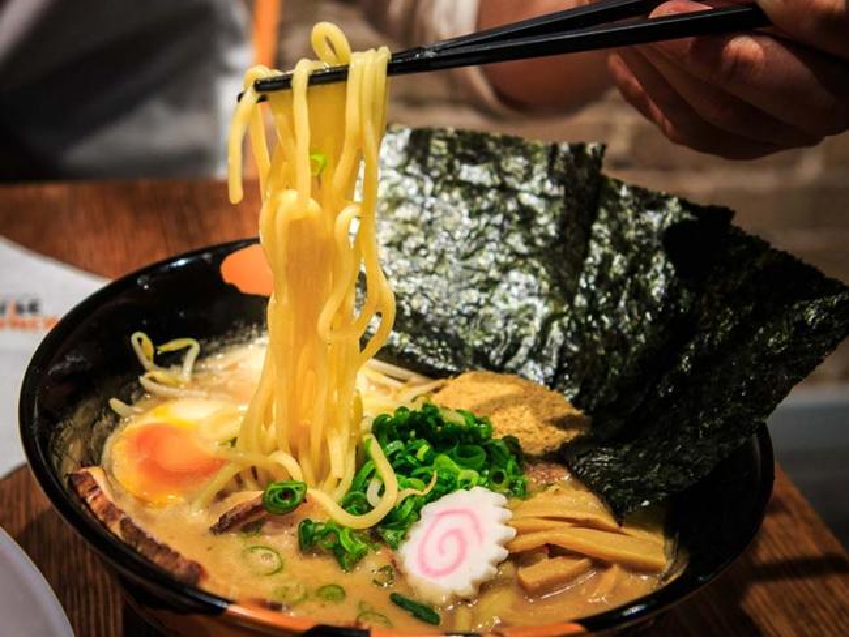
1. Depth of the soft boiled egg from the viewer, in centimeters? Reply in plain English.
The soft boiled egg lies at roughly 46.2 cm from the camera.
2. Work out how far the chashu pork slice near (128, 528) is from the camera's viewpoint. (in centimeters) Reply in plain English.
The distance from the camera to the chashu pork slice near (128, 528) comes out to 39.1 cm.
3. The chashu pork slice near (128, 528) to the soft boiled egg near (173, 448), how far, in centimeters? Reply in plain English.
Between the chashu pork slice near (128, 528) and the soft boiled egg near (173, 448), the distance is 7.3 cm.
